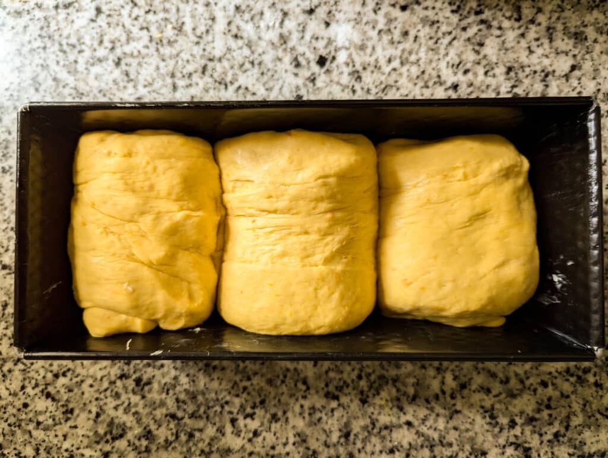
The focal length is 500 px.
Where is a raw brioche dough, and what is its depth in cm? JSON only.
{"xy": [145, 231], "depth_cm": 23.1}
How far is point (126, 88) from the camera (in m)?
0.281
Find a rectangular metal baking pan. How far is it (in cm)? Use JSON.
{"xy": [380, 335], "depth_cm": 24.4}
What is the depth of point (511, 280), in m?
0.236
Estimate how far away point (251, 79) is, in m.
0.280
